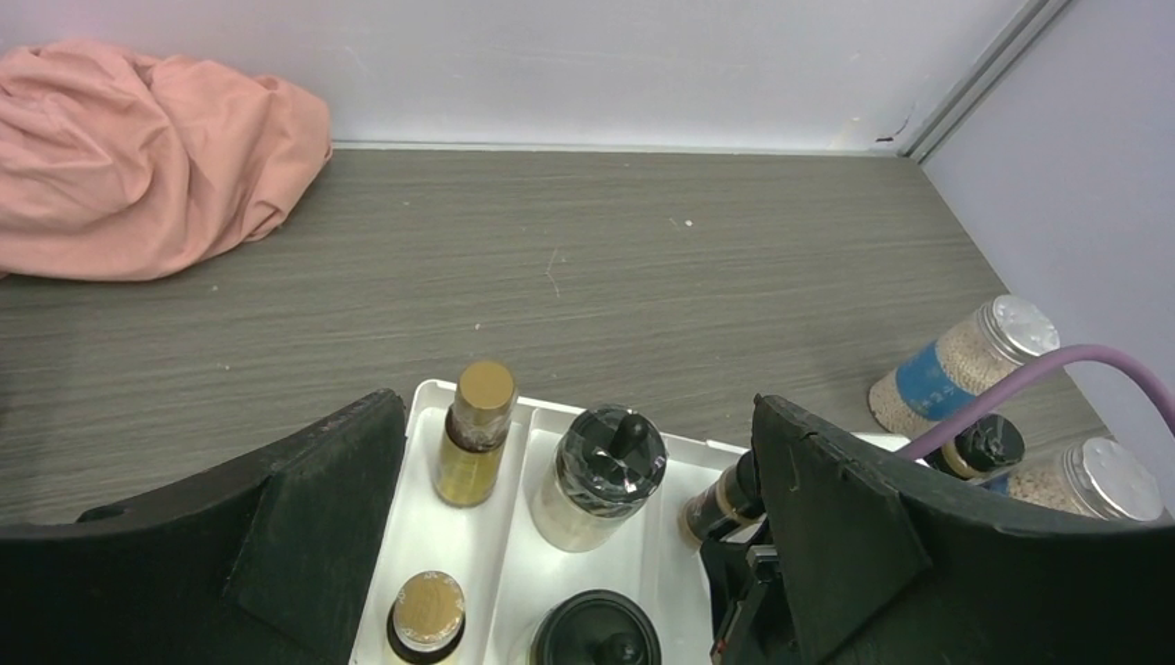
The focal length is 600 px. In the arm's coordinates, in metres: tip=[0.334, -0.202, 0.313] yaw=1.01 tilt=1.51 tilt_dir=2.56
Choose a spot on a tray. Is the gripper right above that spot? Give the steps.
Tray: pixel (478, 543)
Going straight down, the gripper lands at: (461, 630)
Offset right in the image ≈ 0.005 m
Offset up in the image ≈ 0.054 m
Image right, in the arm's axes = (cos(yaw), sin(yaw)) = (cos(1.01), sin(1.01)) = (0.532, 0.847)
Image up, in the arm's axes = (-sin(yaw), cos(yaw)) = (-0.847, 0.532)
Move = offset right * image right + offset up * image up = 0.005 * (0.532, 0.847) + 0.054 * (-0.847, 0.532) = (-0.043, 0.033) m
Target = tip + move = (0.334, -0.202) + (-0.043, 0.033) = (0.291, -0.169) m
Distance to move = sqrt((-0.043)^2 + 0.033^2) = 0.054 m
Lined up (within 0.02 m)? 0.054 >= 0.02, so no
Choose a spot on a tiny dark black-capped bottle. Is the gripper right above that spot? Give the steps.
Tiny dark black-capped bottle: pixel (985, 449)
Going straight down, the gripper lands at: (461, 630)
Offset right in the image ≈ 0.354 m
Offset up in the image ≈ 0.116 m
Image right, in the arm's axes = (cos(yaw), sin(yaw)) = (cos(1.01), sin(1.01)) = (0.532, 0.847)
Image up, in the arm's axes = (-sin(yaw), cos(yaw)) = (-0.847, 0.532)
Move = offset right * image right + offset up * image up = 0.354 * (0.532, 0.847) + 0.116 * (-0.847, 0.532) = (0.090, 0.362) m
Target = tip + move = (0.334, -0.202) + (0.090, 0.362) = (0.424, 0.160) m
Distance to move = sqrt(0.090^2 + 0.362^2) = 0.373 m
Lined up (within 0.02 m)? 0.373 >= 0.02, so no
